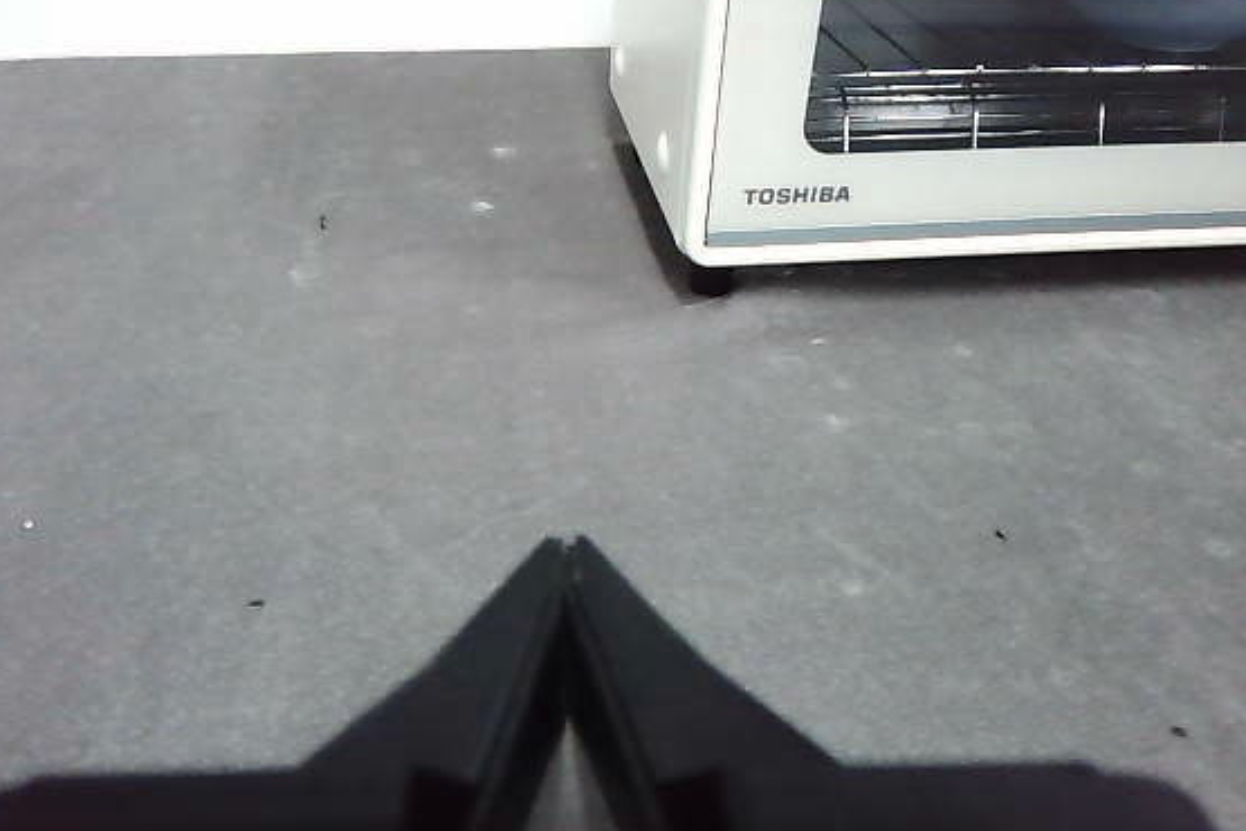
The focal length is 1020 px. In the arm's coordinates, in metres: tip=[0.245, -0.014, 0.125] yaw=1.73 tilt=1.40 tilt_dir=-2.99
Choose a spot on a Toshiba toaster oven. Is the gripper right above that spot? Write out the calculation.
Toshiba toaster oven: at (930, 72)
Where the gripper would land: below the picture
Gap right in the picture ≈ 0.133 m
Gap up in the picture ≈ 0.287 m
Picture right, in the arm's axes = (cos(yaw), sin(yaw)) = (cos(1.73), sin(1.73)) = (-0.159, 0.987)
Picture up, in the arm's axes = (-sin(yaw), cos(yaw)) = (-0.987, -0.159)
Move = gap right × picture right + gap up × picture up = 0.133 × (-0.159, 0.987) + 0.287 × (-0.987, -0.159) = (-0.304, 0.086) m
New position = tip + move = (0.245, -0.014) + (-0.304, 0.086) = (-0.059, 0.072) m
Distance to move = √((-0.304)² + 0.086²) = 0.316 m
Lined up (within 0.02 m)? 0.316 ≥ 0.02, so no
